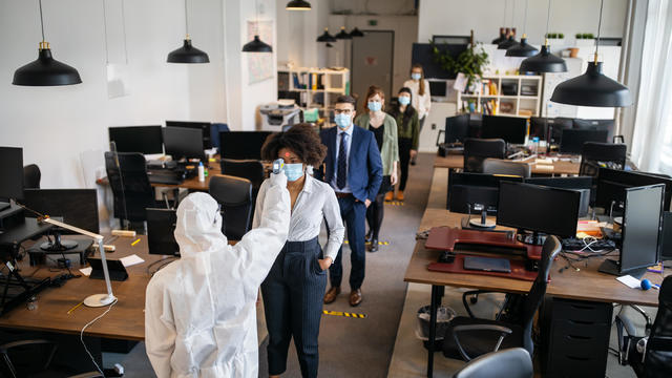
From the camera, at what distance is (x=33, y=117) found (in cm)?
570

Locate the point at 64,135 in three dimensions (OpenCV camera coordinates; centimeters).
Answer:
(-299, -58, 618)

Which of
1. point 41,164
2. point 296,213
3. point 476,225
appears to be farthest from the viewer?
point 41,164

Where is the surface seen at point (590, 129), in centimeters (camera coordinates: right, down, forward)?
(376, -88, 828)

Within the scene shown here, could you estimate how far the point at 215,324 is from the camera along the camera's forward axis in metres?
2.57

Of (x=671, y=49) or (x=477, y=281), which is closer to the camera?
(x=477, y=281)

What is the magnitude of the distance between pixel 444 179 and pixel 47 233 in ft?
23.7

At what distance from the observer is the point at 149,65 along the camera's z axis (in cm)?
785

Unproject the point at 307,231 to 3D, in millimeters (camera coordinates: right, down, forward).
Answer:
(-177, 261, 3443)

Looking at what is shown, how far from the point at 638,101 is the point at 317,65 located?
25.3 ft

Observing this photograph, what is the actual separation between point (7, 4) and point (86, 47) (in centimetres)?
123

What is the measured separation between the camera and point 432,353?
4.02 m

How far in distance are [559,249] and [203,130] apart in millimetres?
5286

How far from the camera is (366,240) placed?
6.81 m

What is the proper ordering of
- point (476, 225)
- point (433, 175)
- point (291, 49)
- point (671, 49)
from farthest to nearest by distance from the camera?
point (291, 49) > point (433, 175) > point (671, 49) > point (476, 225)

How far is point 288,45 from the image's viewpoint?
12.5 meters

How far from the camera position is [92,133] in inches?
263

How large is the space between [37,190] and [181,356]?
8.27 ft

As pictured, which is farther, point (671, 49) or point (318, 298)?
point (671, 49)

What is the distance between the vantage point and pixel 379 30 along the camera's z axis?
15227mm

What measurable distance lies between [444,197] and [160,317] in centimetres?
693

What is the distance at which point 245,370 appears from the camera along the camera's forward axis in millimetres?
2719

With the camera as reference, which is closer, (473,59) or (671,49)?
(671,49)
